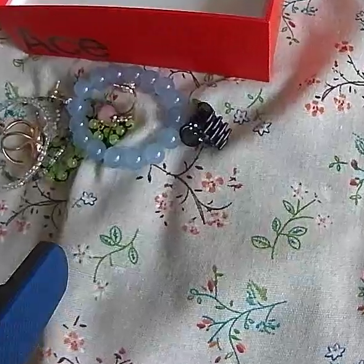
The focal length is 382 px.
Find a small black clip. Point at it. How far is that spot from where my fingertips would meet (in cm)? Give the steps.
Where the fingertips would meet: at (231, 240), depth: about 12.9 cm
Small black clip: at (209, 129), depth: about 19.8 cm
Ahead = object depth - fingertip depth = 19.8 - 12.9 = 6.9 cm
Right of the fingertips: about -1.1 cm
Down from the fingertips: about -3.9 cm
Distance = sqrt(ahead^2 + right^2 + down^2) = sqrt(6.9^2 + (-1.1)^2 + (-3.9)^2) = 8.0 cm
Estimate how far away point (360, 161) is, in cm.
20.4
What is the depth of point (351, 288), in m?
0.176
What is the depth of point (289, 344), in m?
0.165
